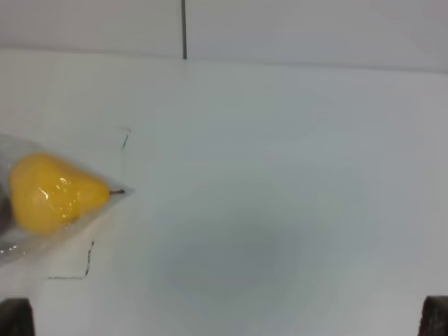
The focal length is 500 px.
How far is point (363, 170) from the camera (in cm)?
55.4
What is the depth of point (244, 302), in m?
0.442
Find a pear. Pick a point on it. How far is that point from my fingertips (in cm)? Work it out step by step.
Where the fingertips would meet: pixel (227, 334), depth ≈ 12.0 cm
Pear: pixel (51, 193), depth ≈ 47.3 cm
Forward = object depth - fingertip depth = 47.3 - 12.0 = 35.3 cm
Right of the fingertips ≈ -15.1 cm
Down from the fingertips ≈ -4.1 cm
Straight-line distance = sqrt(forward^2 + right^2 + down^2) = sqrt(35.3^2 + (-15.1)^2 + (-4.1)^2) = 38.6 cm
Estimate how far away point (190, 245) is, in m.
0.487
